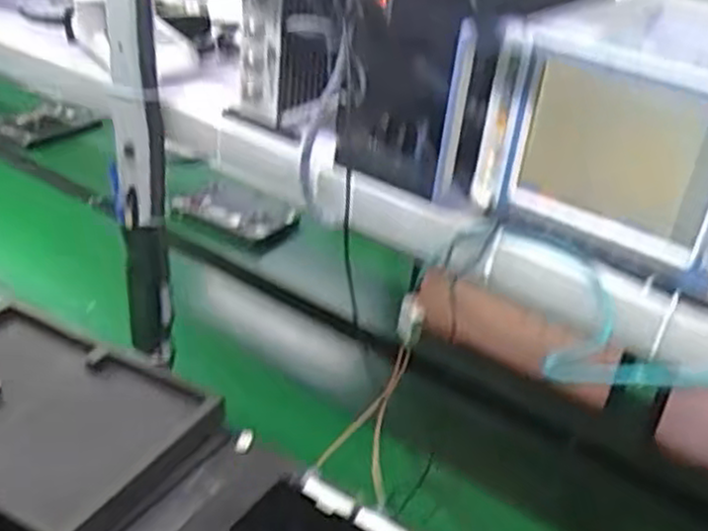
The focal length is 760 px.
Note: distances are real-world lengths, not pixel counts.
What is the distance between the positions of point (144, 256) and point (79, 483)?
11.20 inches

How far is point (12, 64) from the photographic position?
1.028 meters

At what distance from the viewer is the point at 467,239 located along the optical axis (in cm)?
72.7

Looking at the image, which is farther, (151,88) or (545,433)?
(545,433)

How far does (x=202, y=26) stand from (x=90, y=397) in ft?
1.745

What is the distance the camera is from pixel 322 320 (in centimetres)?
134.6

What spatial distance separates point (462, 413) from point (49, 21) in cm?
85.3

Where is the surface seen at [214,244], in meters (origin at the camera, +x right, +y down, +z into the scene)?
(-0.277, -0.041, 1.525)

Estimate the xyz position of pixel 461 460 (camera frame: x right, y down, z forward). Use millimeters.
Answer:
(185, 334, 1299)

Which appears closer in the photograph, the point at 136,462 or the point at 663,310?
the point at 663,310

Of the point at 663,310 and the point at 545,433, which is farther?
the point at 545,433

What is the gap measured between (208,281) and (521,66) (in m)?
0.850

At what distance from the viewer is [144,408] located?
101.8cm

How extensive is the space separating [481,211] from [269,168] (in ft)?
0.822

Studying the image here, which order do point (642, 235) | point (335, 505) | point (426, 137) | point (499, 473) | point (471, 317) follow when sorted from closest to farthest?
point (642, 235) < point (426, 137) < point (335, 505) < point (471, 317) < point (499, 473)

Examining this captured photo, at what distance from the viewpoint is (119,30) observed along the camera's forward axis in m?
0.911

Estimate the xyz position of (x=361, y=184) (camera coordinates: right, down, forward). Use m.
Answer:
(0.008, -0.082, 0.776)

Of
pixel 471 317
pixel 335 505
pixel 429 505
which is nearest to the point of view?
pixel 335 505

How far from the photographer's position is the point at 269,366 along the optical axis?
130.2cm

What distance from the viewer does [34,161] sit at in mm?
1617

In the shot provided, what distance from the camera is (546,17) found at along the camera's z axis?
695 millimetres

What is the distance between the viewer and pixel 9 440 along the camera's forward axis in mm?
972

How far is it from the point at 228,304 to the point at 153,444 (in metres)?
0.435
